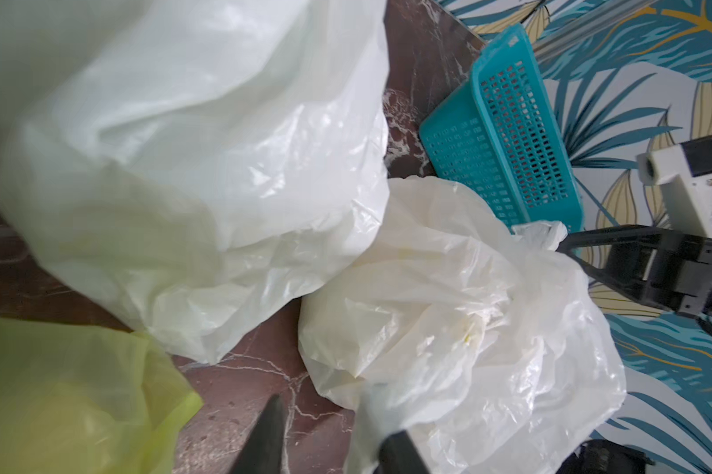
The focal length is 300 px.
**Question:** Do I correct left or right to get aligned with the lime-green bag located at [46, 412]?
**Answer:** left

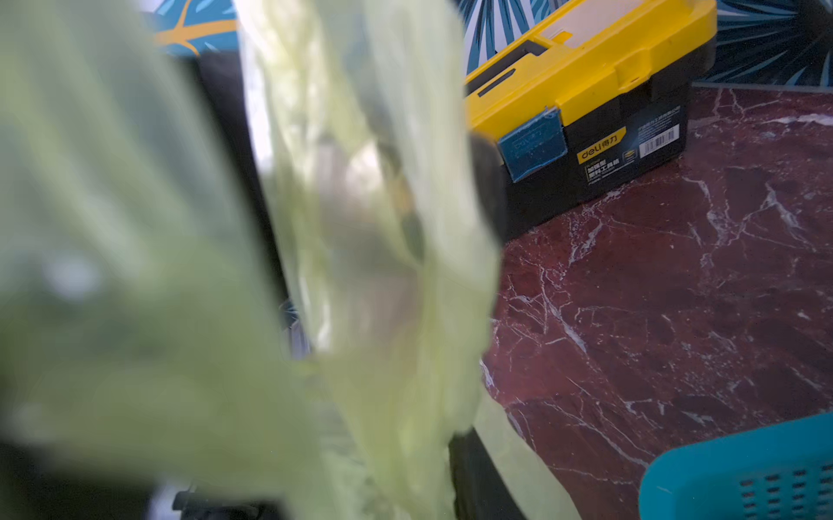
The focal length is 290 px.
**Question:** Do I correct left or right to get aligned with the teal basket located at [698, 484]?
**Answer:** right

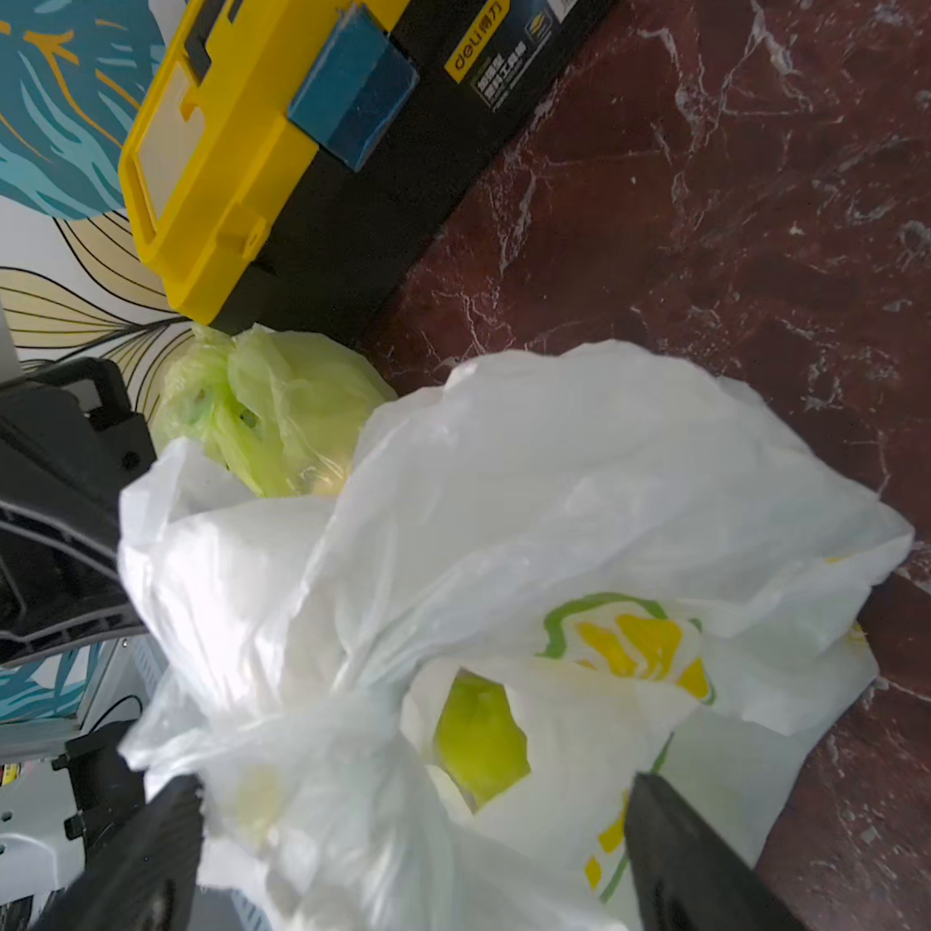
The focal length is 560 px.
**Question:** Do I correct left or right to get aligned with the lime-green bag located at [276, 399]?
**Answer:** left

